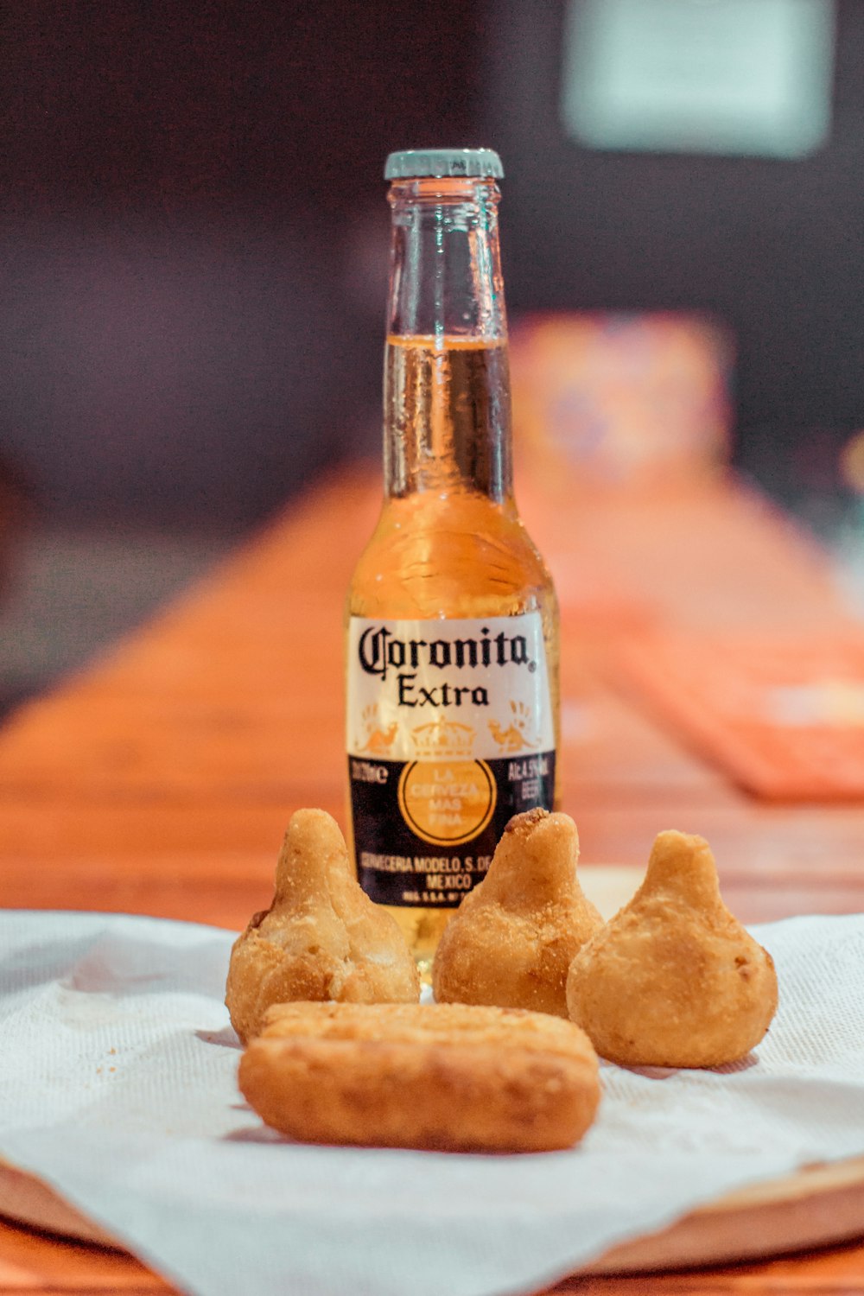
### How far is the bottle neck from where the picture was taken? Use centimeters.
57.4 centimeters

### For my lab report, what is the width of the coronita extra bottle near (444, 570)? Use centimeters.
4.4 centimeters

### Which is larger in absolute terms, the bottle neck or the bottle cap near (441, 163)?
the bottle neck

### What is the longest measurement of the coronita extra bottle near (444, 570)? Use centimeters.
19.2 centimeters

### Could you tell me the width of the bottle neck? Use centimeters.
2.8 centimeters

